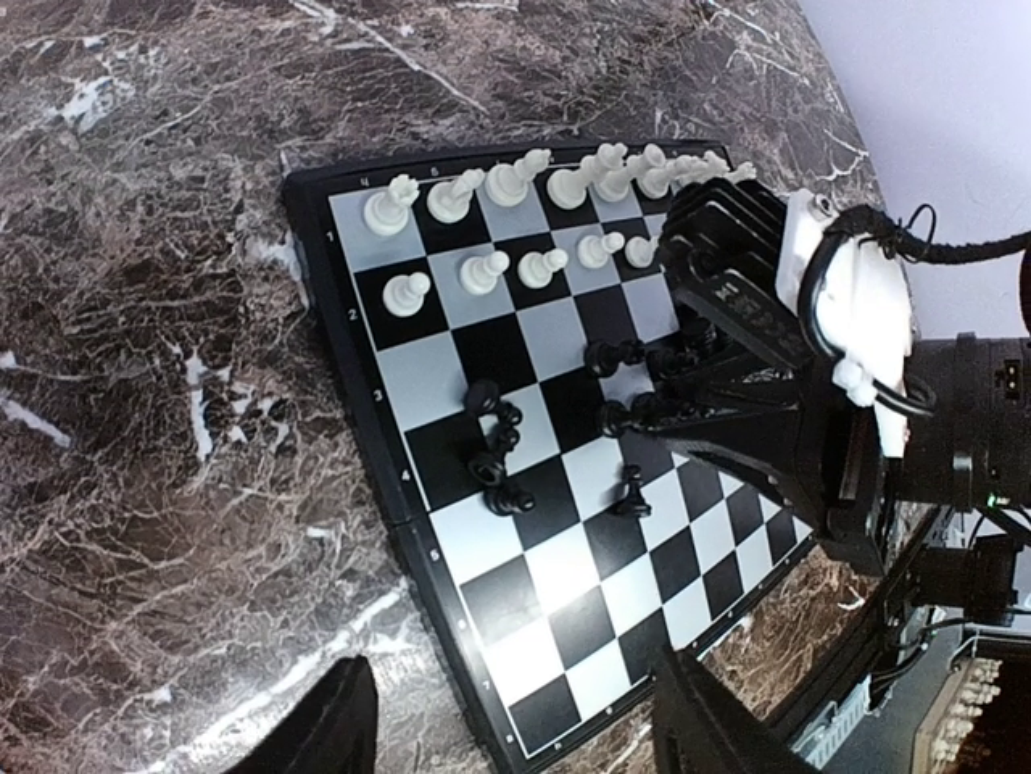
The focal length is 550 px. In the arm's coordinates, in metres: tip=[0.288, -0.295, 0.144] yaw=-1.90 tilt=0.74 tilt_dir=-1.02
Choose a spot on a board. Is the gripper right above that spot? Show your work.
Board: pixel (556, 600)
Going straight down, the gripper lands at: (347, 567)
Gap right in the picture ≈ 0.086 m
Gap up in the picture ≈ -0.020 m
Picture right, in the arm's axes = (cos(yaw), sin(yaw)) = (cos(-1.90), sin(-1.90)) = (-0.323, -0.946)
Picture up, in the arm's axes = (-sin(yaw), cos(yaw)) = (0.946, -0.323)
Move = gap right * picture right + gap up * picture up = 0.086 * (-0.323, -0.946) + (-0.020) * (0.946, -0.323) = (-0.047, -0.075) m
Goal = tip + move = (0.288, -0.295) + (-0.047, -0.075) = (0.241, -0.370) m
Distance to move = sqrt((-0.047)^2 + (-0.075)^2) = 0.089 m
Lined up (within 0.02 m)? 0.089 >= 0.02, so no
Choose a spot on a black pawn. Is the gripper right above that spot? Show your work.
Black pawn: pixel (632, 507)
Going straight down, the gripper lands at: (347, 567)
Gap right in the picture ≈ 0.119 m
Gap up in the picture ≈ 0.020 m
Picture right, in the arm's axes = (cos(yaw), sin(yaw)) = (cos(-1.90), sin(-1.90)) = (-0.323, -0.946)
Picture up, in the arm's axes = (-sin(yaw), cos(yaw)) = (0.946, -0.323)
Move = gap right * picture right + gap up * picture up = 0.119 * (-0.323, -0.946) + 0.020 * (0.946, -0.323) = (-0.020, -0.119) m
Goal = tip + move = (0.288, -0.295) + (-0.020, -0.119) = (0.268, -0.414) m
Distance to move = sqrt((-0.020)^2 + (-0.119)^2) = 0.121 m
Lined up (within 0.02 m)? 0.121 >= 0.02, so no
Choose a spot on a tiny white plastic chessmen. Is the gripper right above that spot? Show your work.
Tiny white plastic chessmen: pixel (480, 270)
Going straight down, the gripper lands at: (347, 567)
Gap right in the picture ≈ 0.045 m
Gap up in the picture ≈ 0.116 m
Picture right, in the arm's axes = (cos(yaw), sin(yaw)) = (cos(-1.90), sin(-1.90)) = (-0.323, -0.946)
Picture up, in the arm's axes = (-sin(yaw), cos(yaw)) = (0.946, -0.323)
Move = gap right * picture right + gap up * picture up = 0.045 * (-0.323, -0.946) + 0.116 * (0.946, -0.323) = (0.095, -0.080) m
Goal = tip + move = (0.288, -0.295) + (0.095, -0.080) = (0.383, -0.375) m
Distance to move = sqrt(0.095^2 + (-0.080)^2) = 0.124 m
Lined up (within 0.02 m)? 0.124 >= 0.02, so no
